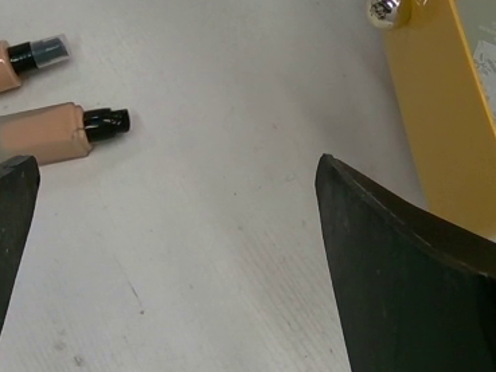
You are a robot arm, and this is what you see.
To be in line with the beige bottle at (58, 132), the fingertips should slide 0.089 m to the left.
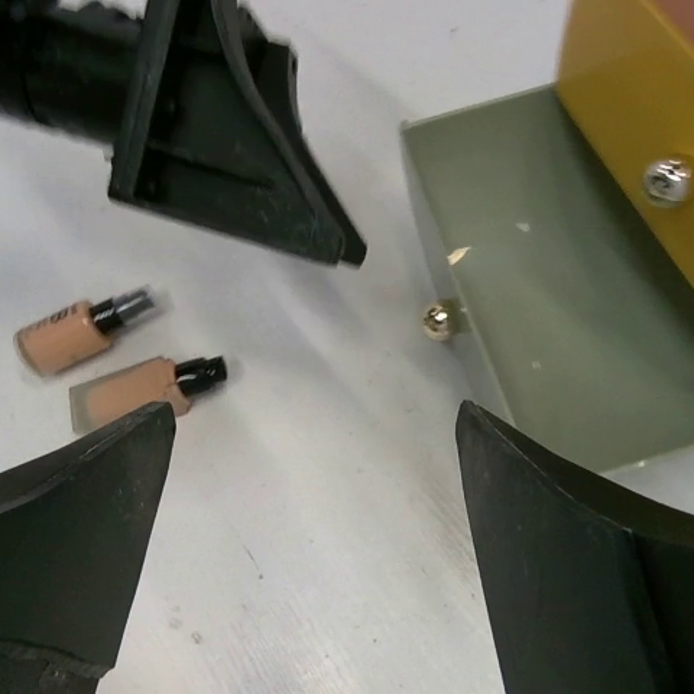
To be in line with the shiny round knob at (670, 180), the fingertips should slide 0.143 m to the right.
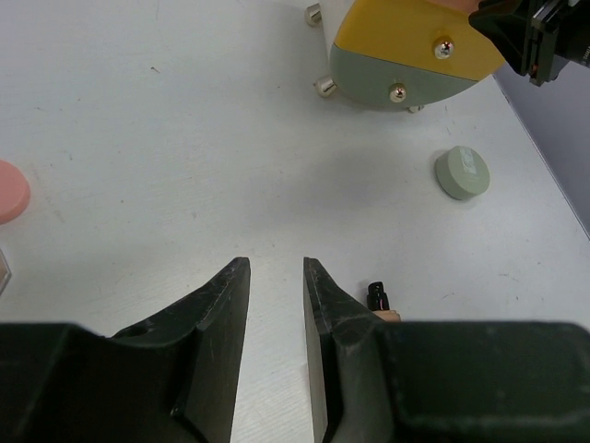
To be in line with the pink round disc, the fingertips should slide 0.228 m to the left.
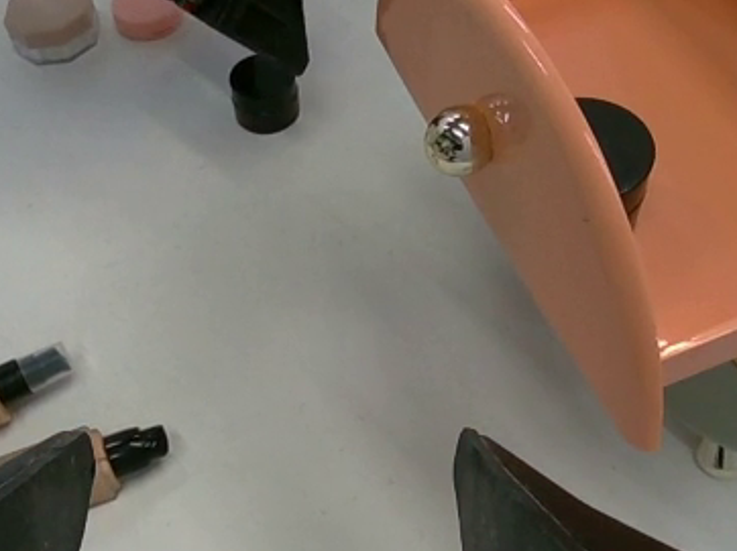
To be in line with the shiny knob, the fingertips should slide 0.053 m to the right.
